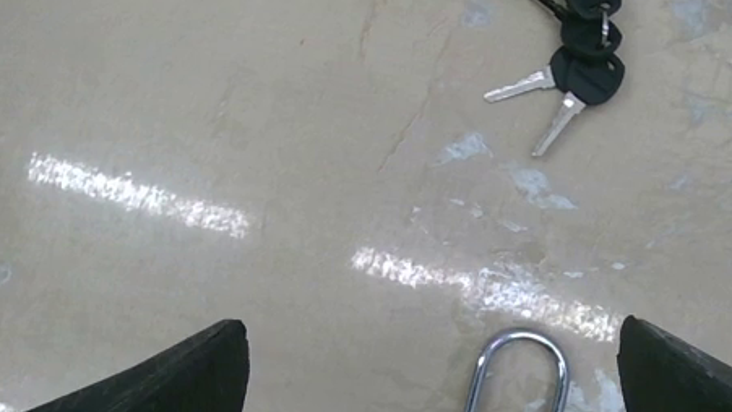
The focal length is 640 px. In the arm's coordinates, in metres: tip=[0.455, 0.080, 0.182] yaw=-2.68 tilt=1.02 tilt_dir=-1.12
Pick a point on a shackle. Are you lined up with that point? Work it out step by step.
Shackle: pixel (520, 334)
Going straight down, the gripper lands at: (431, 340)
Error right in the image ≈ 0.042 m
Error up in the image ≈ 0.002 m
Image right, in the arm's axes = (cos(yaw), sin(yaw)) = (cos(-2.68), sin(-2.68)) = (-0.895, -0.445)
Image up, in the arm's axes = (-sin(yaw), cos(yaw)) = (0.445, -0.895)
Move = error right × image right + error up × image up = 0.042 × (-0.895, -0.445) + 0.002 × (0.445, -0.895) = (-0.037, -0.020) m
Target = tip + move = (0.455, 0.080) + (-0.037, -0.020) = (0.418, 0.060) m
Length of the move = √((-0.037)² + (-0.020)²) = 0.042 m
Lined up (within 0.02 m)? 0.042 ≥ 0.02, so no
